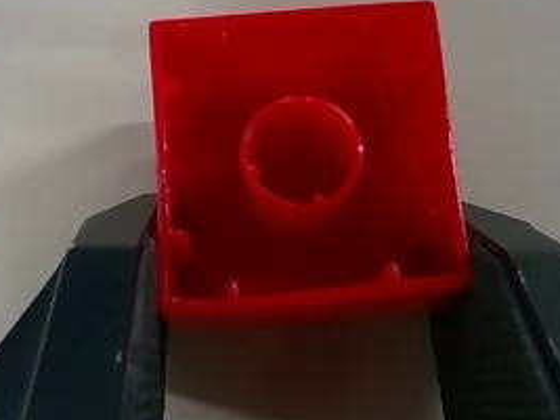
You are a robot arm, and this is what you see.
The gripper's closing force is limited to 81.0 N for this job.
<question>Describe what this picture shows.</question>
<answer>A hollow red plastic block with a round tube inside sits between two dark gripper fingers above a pale surface.</answer>
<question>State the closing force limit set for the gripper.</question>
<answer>The closing force is limited to 81.0 N.</answer>
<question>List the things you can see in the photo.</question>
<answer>A hollow plastic block, two gripper fingers and a pale surface are in view.</answer>
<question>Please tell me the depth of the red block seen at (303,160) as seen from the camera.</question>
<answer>around 9.3 cm</answer>
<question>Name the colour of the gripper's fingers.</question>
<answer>Black or dark grey</answer>
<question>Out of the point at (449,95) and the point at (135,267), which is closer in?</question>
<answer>the point at (135,267)</answer>
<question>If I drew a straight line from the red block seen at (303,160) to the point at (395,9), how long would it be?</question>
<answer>around 2.0 cm</answer>
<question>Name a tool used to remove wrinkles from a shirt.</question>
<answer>An iron</answer>
